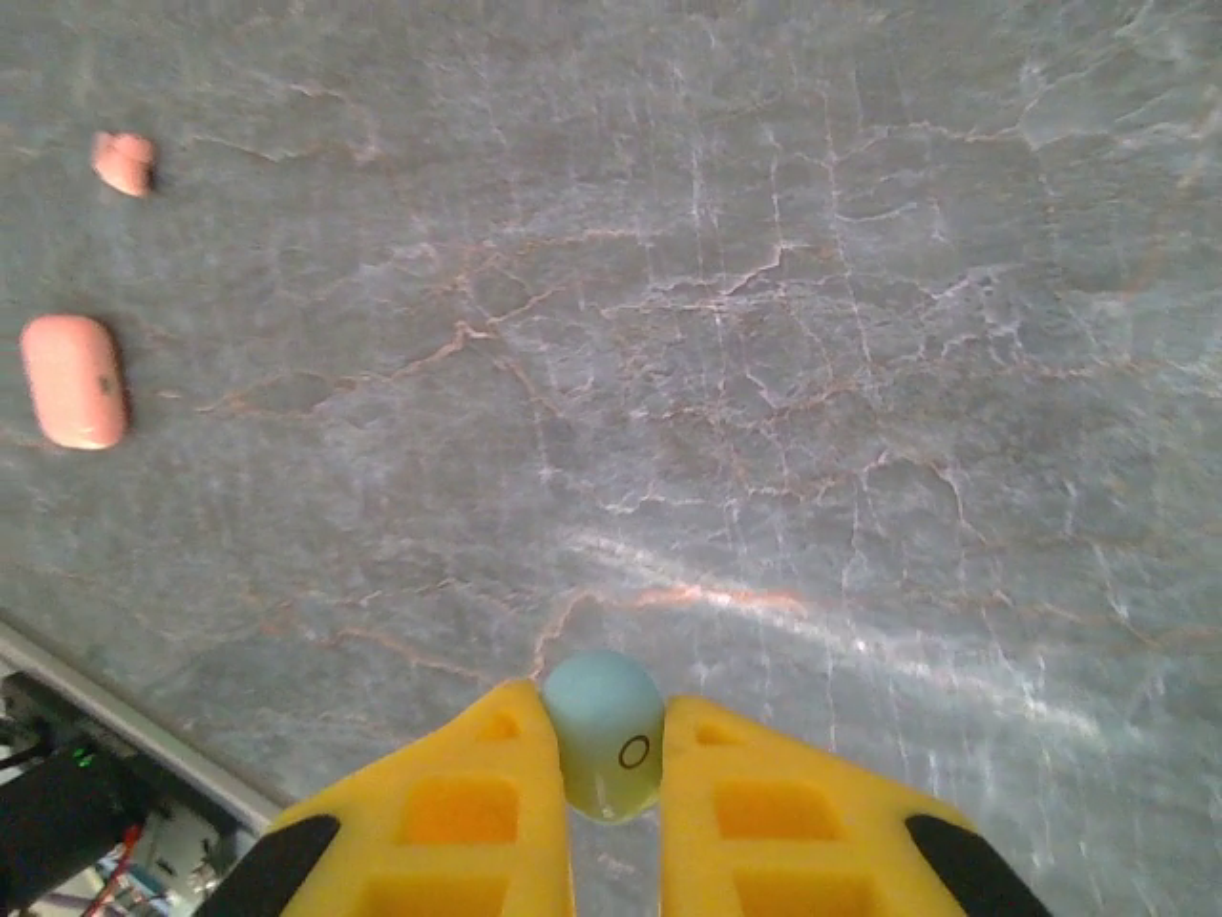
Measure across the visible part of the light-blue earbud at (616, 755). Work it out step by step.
Physical size ≈ 1.9 cm
Endpoints: (591, 651), (632, 816)
Size in the image = √((632 − 591)² + (816 − 651)²) = 170 px
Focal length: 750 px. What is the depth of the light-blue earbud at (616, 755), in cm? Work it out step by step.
Distance = focal length × physical size / size in the image = 750 × 1.9 / 170 = 8.4 cm
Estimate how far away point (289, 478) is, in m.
0.299
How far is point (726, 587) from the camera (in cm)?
22.0
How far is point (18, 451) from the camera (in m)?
0.396
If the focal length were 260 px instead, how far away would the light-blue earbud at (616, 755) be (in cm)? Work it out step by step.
Distance = focal length × physical size / size in the image = 260 × 1.9 / 170 = 2.9 cm
